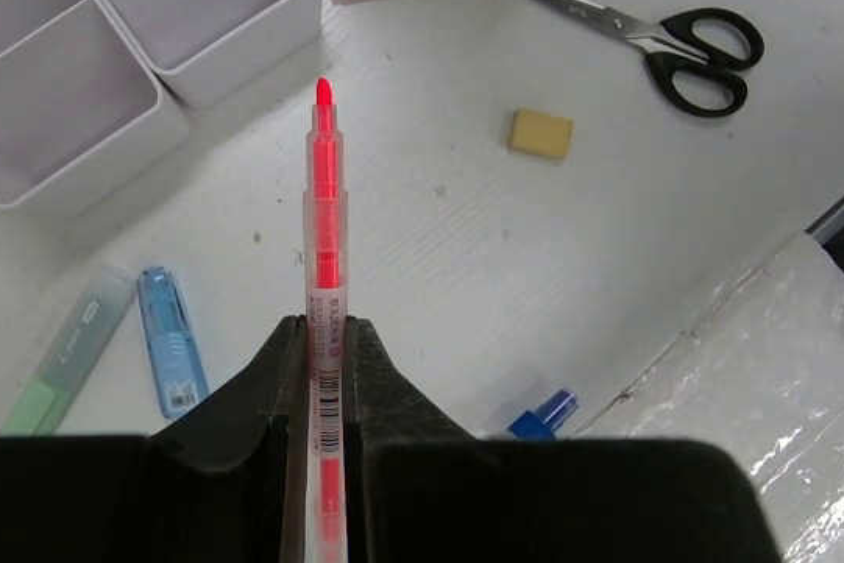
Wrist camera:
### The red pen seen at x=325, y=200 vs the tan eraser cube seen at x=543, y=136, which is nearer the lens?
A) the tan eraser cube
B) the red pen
B

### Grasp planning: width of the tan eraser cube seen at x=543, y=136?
2.3 centimetres.

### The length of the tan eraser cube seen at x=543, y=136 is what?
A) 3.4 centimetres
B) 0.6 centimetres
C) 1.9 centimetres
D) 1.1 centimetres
A

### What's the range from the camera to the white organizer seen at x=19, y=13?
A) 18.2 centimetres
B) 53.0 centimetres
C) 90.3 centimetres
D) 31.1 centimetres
D

